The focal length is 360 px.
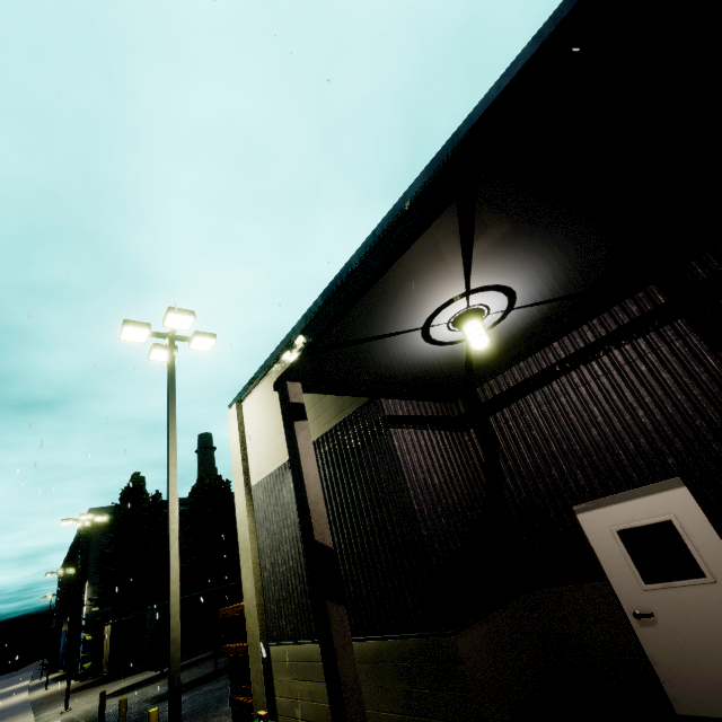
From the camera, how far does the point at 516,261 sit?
3797 mm

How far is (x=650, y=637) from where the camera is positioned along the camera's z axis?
4.76 meters

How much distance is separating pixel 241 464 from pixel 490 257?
861 centimetres

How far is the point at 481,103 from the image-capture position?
16.7 feet

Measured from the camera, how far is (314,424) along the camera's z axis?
7688 millimetres

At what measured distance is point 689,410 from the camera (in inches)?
183

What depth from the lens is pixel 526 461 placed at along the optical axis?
6.16 meters

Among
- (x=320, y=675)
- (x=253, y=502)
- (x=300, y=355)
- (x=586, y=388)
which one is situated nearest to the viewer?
(x=300, y=355)

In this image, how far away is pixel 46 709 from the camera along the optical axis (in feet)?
74.2

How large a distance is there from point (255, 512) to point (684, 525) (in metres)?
8.50

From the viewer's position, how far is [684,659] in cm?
449

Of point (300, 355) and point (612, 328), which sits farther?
point (612, 328)

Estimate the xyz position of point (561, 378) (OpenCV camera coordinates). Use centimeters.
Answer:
(327, 29, 589)

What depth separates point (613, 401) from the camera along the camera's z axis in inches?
209

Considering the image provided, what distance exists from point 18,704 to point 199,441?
3627cm

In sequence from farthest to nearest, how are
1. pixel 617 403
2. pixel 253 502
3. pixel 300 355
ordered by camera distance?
1. pixel 253 502
2. pixel 617 403
3. pixel 300 355

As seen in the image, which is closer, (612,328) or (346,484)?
(612,328)

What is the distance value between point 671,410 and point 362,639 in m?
5.68

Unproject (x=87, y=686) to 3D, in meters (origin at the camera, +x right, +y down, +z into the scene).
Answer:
(-20.76, 24.69, 27.39)

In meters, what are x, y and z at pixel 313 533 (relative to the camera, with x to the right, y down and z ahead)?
(-0.52, 1.87, 3.93)

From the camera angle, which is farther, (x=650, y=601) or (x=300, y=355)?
(x=650, y=601)

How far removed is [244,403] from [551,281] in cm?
884

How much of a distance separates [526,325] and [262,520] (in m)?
7.60
